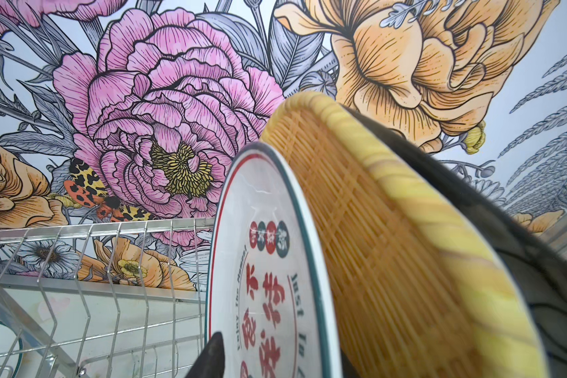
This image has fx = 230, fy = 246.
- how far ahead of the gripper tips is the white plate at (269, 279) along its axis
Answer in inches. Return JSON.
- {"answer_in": 1.3}
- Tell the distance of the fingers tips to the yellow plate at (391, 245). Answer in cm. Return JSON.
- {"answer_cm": 6.0}
